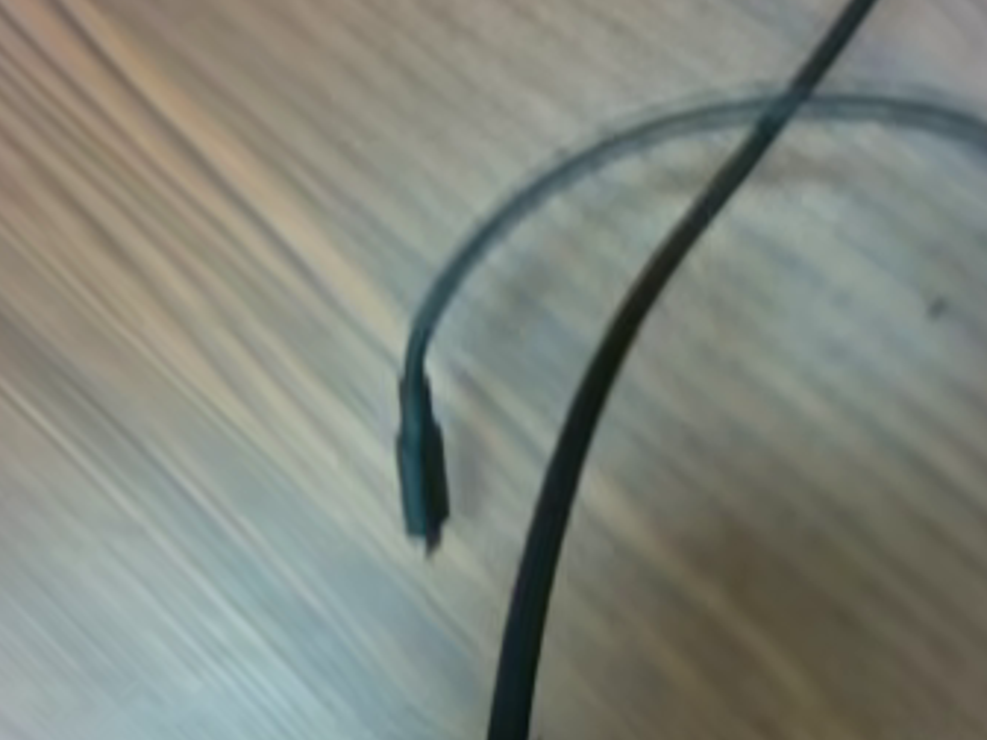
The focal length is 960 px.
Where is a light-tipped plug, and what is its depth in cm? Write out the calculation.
Location: (418, 439)
Edges: (412, 386), (430, 550)
Apparent span = sqrt((430 - 412)^2 + (550 - 386)^2) = 165 px
True span: about 4.0 cm
Distance = focal length * true span / apparent span = 960 * 4.0 / 165 = 23.3 cm
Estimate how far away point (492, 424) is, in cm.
22.8
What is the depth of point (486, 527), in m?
0.232
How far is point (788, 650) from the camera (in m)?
0.224
